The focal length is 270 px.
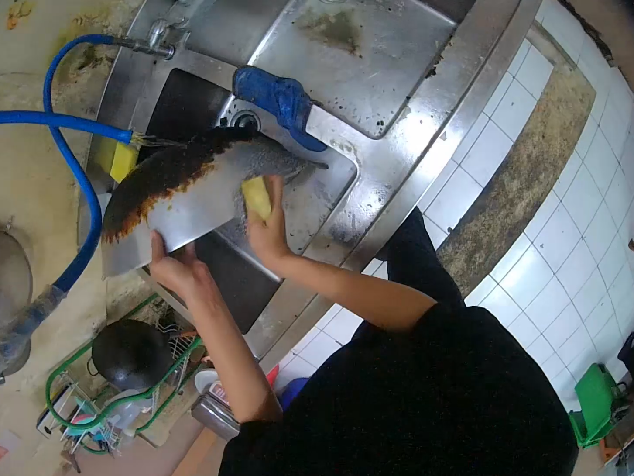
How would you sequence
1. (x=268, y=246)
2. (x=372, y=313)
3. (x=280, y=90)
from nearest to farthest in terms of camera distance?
(x=372, y=313) < (x=268, y=246) < (x=280, y=90)

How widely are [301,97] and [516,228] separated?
4.121ft

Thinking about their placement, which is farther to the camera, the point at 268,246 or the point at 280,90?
the point at 280,90

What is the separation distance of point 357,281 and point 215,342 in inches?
8.21

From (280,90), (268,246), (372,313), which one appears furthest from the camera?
(280,90)

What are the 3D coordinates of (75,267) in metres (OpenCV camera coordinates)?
(-0.256, 0.026, 0.199)

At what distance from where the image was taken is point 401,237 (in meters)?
0.644

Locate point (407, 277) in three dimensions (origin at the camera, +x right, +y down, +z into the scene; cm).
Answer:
(20.6, 8.7, 58.0)

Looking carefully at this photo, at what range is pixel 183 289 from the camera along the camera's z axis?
0.316m

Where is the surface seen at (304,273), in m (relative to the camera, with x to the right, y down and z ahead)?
(-0.017, 0.048, 0.363)

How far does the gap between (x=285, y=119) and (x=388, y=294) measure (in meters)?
0.342

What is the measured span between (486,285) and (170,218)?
1460 millimetres

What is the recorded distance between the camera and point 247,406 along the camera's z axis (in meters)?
0.326

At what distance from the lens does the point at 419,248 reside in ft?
1.917

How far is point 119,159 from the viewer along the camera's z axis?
1.777 ft

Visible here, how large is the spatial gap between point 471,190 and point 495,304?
641 millimetres

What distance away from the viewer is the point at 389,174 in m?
0.444

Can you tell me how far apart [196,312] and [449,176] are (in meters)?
1.189

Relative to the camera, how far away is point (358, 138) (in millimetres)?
436

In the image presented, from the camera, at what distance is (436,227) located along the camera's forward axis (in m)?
1.223

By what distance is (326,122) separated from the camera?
0.438 metres

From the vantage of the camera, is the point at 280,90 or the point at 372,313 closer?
the point at 372,313
